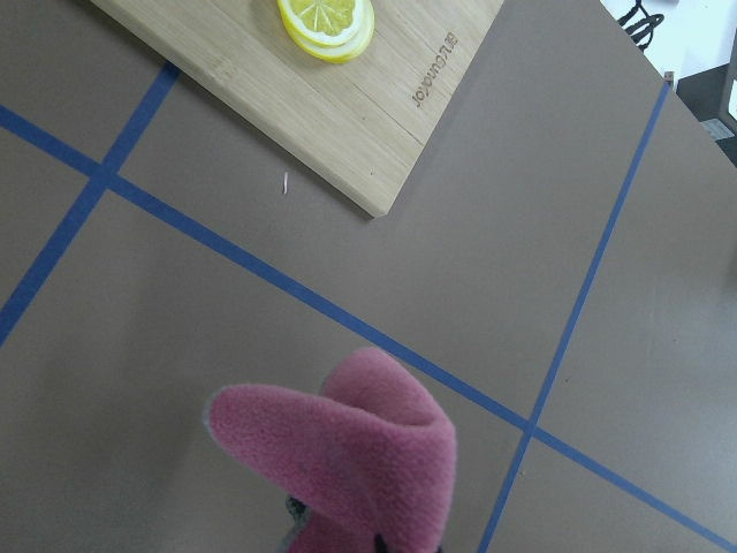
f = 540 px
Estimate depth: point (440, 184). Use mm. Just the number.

428

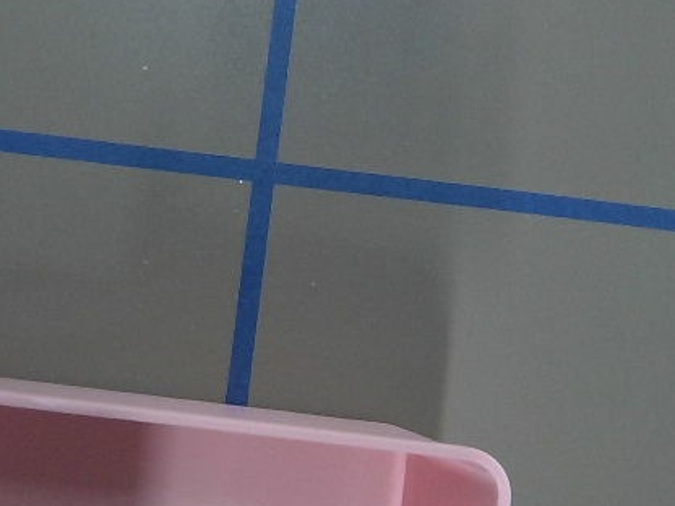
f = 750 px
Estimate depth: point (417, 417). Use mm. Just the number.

344

